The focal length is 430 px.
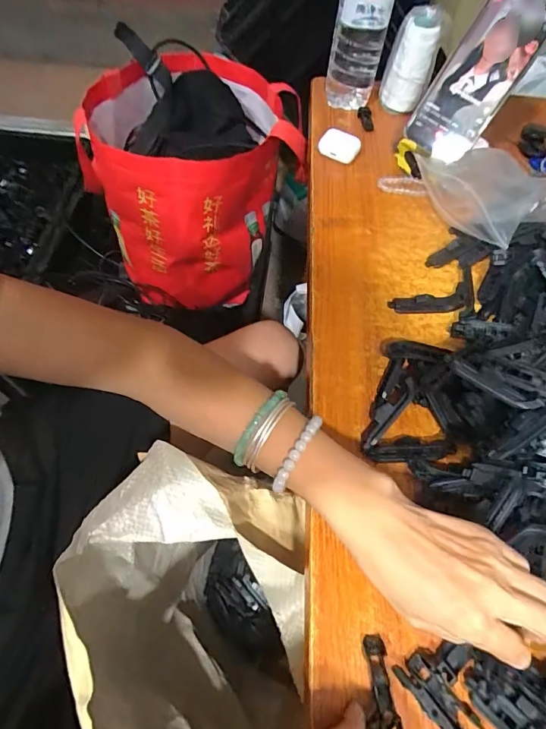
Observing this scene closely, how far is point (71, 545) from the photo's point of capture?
34.7 cm

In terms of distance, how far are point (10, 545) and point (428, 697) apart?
334mm

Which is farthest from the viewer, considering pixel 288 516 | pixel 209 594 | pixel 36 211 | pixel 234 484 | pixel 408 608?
pixel 36 211

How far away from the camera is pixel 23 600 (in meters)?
0.340

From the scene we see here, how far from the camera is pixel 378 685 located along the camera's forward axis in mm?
277

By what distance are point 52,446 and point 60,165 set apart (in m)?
0.859

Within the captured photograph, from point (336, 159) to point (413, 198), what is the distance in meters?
0.109

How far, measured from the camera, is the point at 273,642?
2.176ft

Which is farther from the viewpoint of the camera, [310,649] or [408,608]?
[310,649]

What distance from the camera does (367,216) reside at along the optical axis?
49.9cm

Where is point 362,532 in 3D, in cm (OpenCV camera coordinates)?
(5.6, 10.5, 26.7)

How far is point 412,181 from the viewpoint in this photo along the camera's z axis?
53.2cm

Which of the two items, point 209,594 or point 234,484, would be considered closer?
point 234,484

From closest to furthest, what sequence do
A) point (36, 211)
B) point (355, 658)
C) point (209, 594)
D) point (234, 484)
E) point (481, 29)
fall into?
point (355, 658) → point (234, 484) → point (481, 29) → point (209, 594) → point (36, 211)

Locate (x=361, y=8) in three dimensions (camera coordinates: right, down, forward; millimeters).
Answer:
(101, -406, 489)

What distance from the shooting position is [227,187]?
0.602 m

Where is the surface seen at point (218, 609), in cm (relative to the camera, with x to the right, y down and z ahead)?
(-8.6, 38.6, 67.6)

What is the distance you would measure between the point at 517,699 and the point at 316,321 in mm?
322

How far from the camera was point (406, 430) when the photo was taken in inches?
14.96

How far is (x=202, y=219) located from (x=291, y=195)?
0.526m

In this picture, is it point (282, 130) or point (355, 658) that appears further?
point (282, 130)

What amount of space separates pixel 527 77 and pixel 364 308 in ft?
3.294

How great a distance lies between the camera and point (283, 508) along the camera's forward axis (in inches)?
16.94
